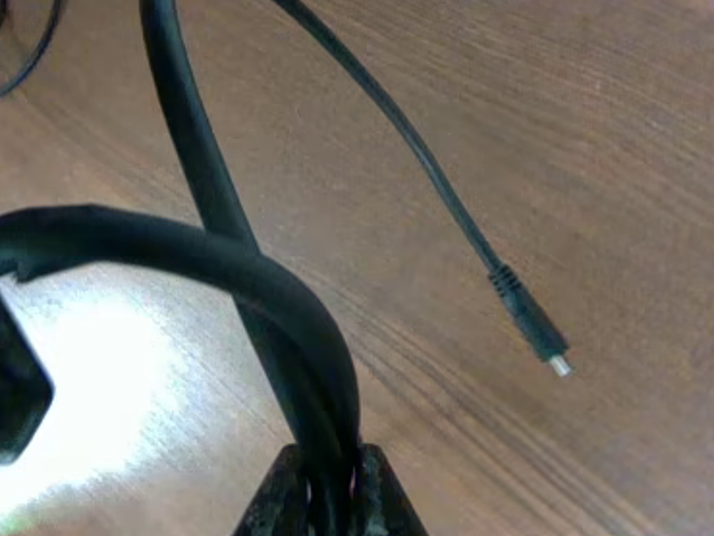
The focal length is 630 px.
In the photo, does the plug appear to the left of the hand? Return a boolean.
False

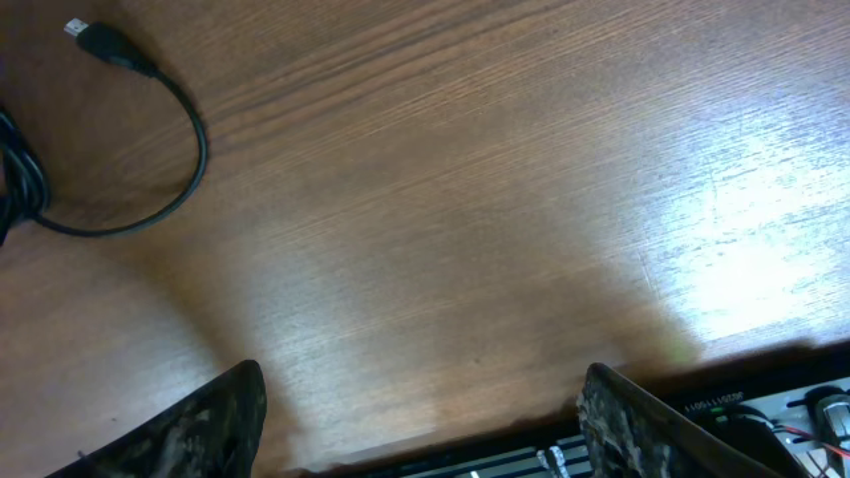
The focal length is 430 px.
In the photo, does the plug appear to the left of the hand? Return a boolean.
True

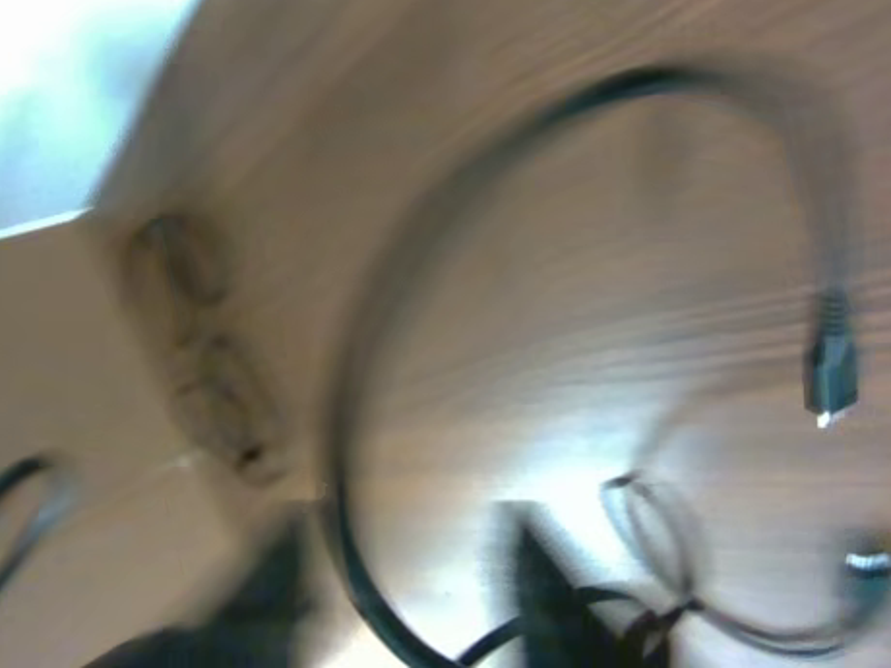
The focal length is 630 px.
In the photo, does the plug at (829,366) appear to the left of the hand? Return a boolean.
False

